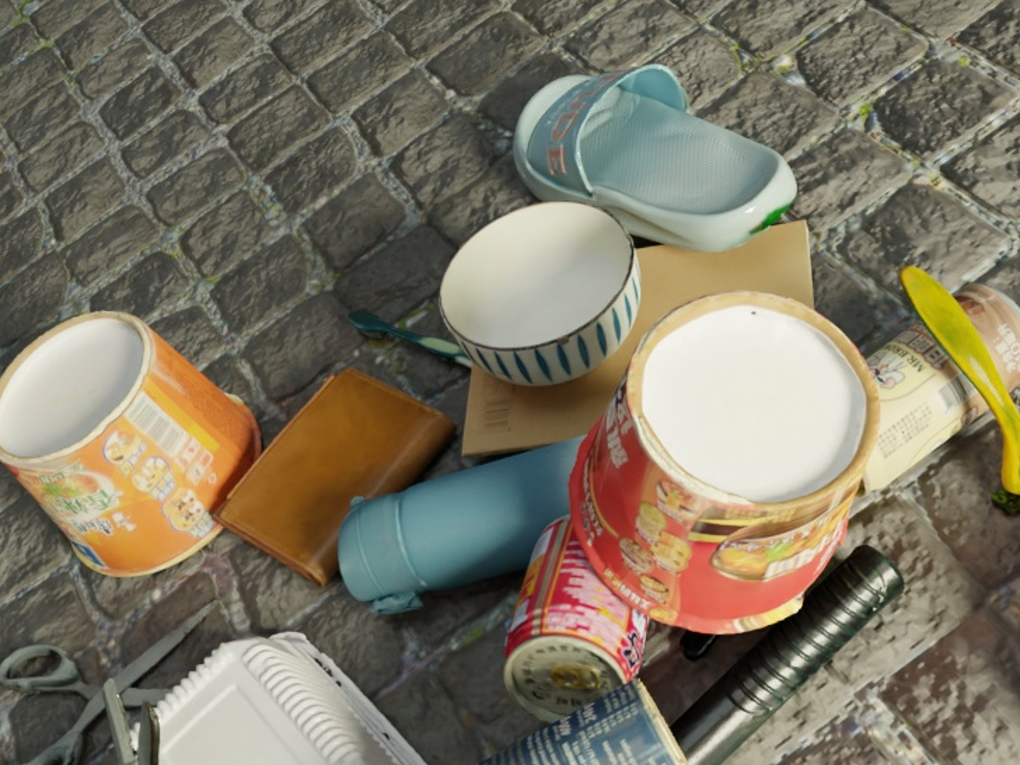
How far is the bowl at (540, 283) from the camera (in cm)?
75.3
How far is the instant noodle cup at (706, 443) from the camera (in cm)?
58.6
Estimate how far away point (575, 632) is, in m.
0.607
